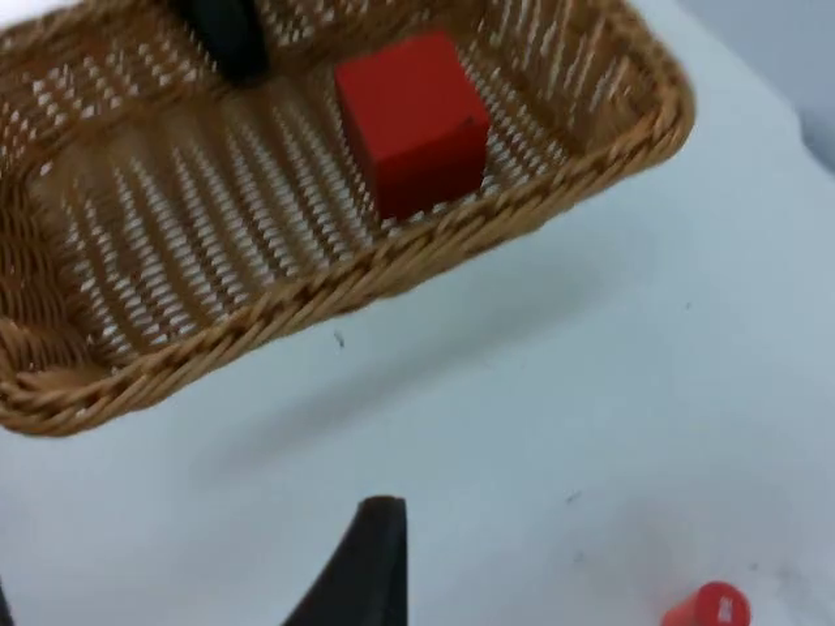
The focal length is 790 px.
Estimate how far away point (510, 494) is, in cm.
49.9
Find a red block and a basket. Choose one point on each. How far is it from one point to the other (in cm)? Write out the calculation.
Red block: at (415, 120), depth ≈ 32.0 cm
Basket: at (189, 222), depth ≈ 38.6 cm
Gap across the image ≈ 11.4 cm
Depth gap = 38.6 - 32.0 = 6.6 cm
Distance = sqrt(gap across the image^2 + depth gap^2) = sqrt(11.4^2 + 6.6^2) = 13.2 cm
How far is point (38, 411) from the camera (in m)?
0.280
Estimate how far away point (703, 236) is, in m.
0.618
